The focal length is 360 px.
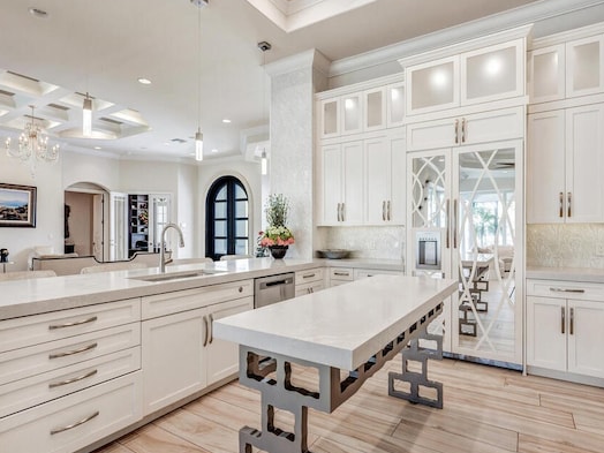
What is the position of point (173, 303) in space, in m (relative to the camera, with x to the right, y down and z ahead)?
(-0.84, 0.51, 2.36)

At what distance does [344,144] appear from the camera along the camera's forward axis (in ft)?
13.3

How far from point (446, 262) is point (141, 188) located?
879cm

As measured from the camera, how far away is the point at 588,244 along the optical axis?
3.03 meters

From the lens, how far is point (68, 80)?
16.2 feet

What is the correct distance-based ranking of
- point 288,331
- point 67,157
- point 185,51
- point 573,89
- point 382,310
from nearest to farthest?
point 288,331 < point 382,310 < point 573,89 < point 185,51 < point 67,157

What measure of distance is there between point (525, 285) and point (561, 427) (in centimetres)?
109

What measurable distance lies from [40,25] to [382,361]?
175 inches

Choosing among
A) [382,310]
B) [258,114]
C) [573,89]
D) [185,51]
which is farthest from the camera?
[258,114]

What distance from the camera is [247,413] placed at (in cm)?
239

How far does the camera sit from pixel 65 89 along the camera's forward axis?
5.42 meters

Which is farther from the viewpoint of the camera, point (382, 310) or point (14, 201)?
point (14, 201)

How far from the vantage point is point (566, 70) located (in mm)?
2874

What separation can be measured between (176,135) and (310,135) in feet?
15.2

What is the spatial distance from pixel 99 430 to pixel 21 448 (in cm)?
36

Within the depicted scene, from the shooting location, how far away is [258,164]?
9.29 metres

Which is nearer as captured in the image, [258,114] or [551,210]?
[551,210]

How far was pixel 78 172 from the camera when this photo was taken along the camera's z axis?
8742mm

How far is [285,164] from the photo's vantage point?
4417 millimetres

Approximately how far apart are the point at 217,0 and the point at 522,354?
400cm

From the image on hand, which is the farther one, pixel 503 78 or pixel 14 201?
pixel 14 201

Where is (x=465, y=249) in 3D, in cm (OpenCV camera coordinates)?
(147, 21, 314)

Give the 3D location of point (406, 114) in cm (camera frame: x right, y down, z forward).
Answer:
(101, -108, 342)
